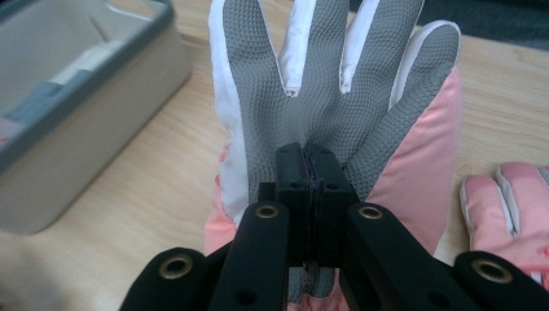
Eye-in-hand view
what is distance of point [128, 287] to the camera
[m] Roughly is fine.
0.22 metres
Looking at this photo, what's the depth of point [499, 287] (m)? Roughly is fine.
0.05 metres
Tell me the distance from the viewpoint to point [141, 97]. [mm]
288 millimetres
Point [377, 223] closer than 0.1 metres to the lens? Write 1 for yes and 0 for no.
1
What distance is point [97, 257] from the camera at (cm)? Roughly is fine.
24 centimetres
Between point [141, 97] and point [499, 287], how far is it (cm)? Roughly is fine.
31 centimetres
